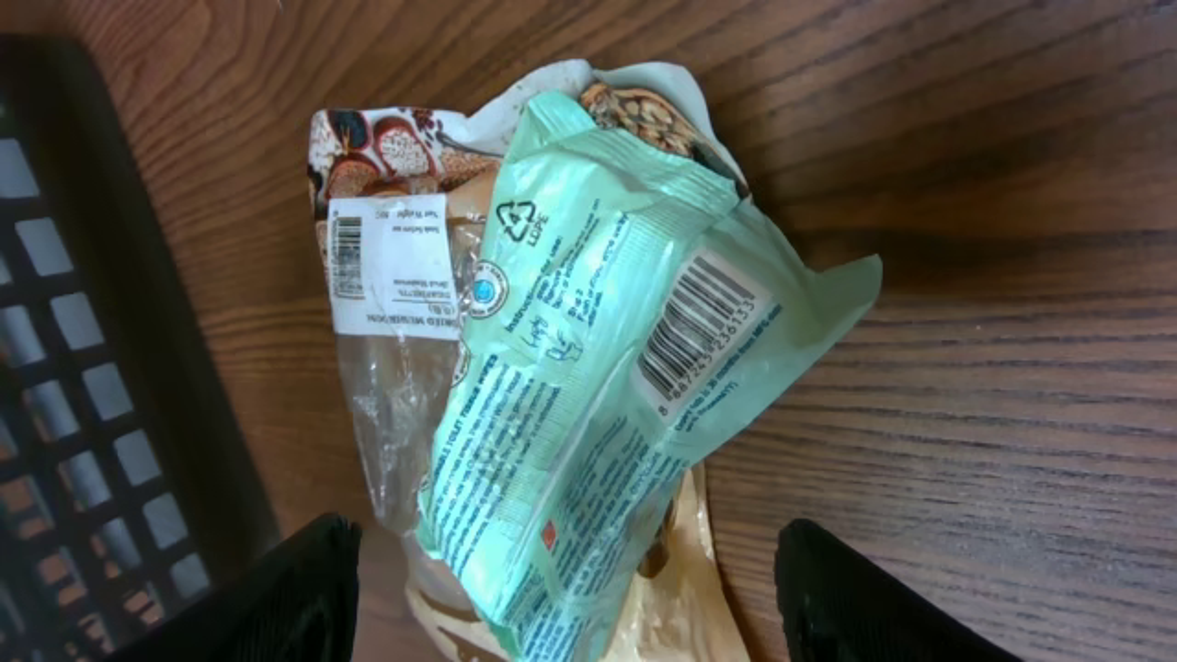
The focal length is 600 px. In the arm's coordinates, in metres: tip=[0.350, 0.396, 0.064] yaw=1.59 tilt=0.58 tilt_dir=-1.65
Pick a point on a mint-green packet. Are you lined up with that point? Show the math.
Mint-green packet: at (655, 315)
Going straight down, the gripper lands at: (644, 480)
Gap right in the image ~ -0.005 m
Gap up in the image ~ 0.028 m
Image right, in the arm's axes = (cos(yaw), sin(yaw)) = (cos(1.59), sin(1.59)) = (-0.019, 1.000)
Image up, in the arm's axes = (-sin(yaw), cos(yaw)) = (-1.000, -0.019)
Move = gap right * image right + gap up * image up = -0.005 * (-0.019, 1.000) + 0.028 * (-1.000, -0.019) = (-0.028, -0.006) m
Goal = tip + move = (0.350, 0.396) + (-0.028, -0.006) = (0.322, 0.390) m
Distance to move = sqrt((-0.028)**2 + (-0.006)**2) = 0.029 m
Lined up (within 0.02 m)? 0.029 >= 0.02, so no
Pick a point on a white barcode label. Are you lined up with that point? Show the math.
White barcode label: at (718, 302)
Going straight down, the gripper lands at: (644, 480)
Gap right in the image ~ 0.007 m
Gap up in the image ~ 0.033 m
Image right, in the arm's axes = (cos(yaw), sin(yaw)) = (cos(1.59), sin(1.59)) = (-0.019, 1.000)
Image up, in the arm's axes = (-sin(yaw), cos(yaw)) = (-1.000, -0.019)
Move = gap right * image right + gap up * image up = 0.007 * (-0.019, 1.000) + 0.033 * (-1.000, -0.019) = (-0.033, 0.006) m
Goal = tip + move = (0.350, 0.396) + (-0.033, 0.006) = (0.317, 0.402) m
Distance to move = sqrt((-0.033)**2 + 0.006**2) = 0.034 m
Lined up (within 0.02 m)? 0.034 >= 0.02, so no
